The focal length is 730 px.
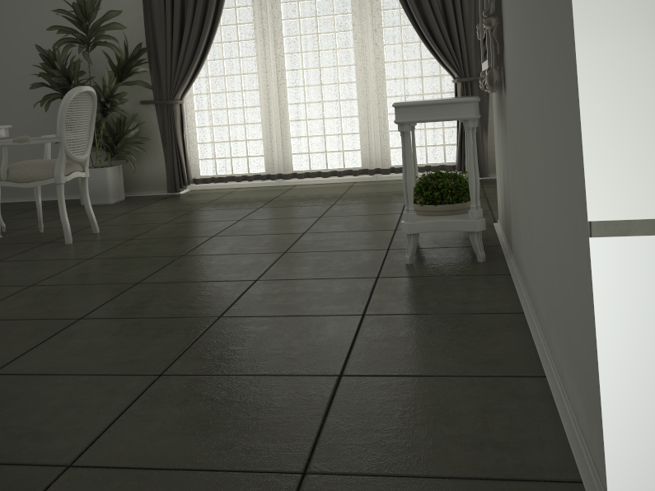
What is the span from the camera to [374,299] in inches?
121

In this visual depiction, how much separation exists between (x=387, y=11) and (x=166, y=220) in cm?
288

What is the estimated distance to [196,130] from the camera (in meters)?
7.12

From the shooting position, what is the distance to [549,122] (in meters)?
1.95

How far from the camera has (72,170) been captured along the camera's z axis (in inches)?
196

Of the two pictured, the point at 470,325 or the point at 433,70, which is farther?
the point at 433,70

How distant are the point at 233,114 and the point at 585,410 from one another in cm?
576

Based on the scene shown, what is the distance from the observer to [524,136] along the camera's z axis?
2.65 m

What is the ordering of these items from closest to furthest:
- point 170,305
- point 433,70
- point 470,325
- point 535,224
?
point 535,224 < point 470,325 < point 170,305 < point 433,70

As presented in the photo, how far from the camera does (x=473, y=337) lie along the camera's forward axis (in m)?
2.55

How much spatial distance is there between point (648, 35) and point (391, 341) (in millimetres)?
2768

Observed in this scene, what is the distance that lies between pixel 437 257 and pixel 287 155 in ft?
11.5

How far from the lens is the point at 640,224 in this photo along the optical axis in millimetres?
4406

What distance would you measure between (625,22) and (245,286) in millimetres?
2690

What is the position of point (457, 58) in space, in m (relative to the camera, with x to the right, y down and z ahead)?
(1.16, -1.66, 6.40)

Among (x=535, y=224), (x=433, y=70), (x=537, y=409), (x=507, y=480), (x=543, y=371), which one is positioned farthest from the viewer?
(x=433, y=70)

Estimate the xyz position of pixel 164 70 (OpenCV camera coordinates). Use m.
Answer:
(-1.58, -1.69, 6.87)

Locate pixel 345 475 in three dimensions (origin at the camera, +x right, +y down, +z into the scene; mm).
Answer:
(39, 513, 1699)

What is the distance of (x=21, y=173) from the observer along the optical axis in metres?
4.79

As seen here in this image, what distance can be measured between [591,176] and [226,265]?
2.23 metres

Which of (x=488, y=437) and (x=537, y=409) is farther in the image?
(x=537, y=409)

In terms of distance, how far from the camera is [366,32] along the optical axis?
6646mm

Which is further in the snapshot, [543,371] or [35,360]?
[35,360]
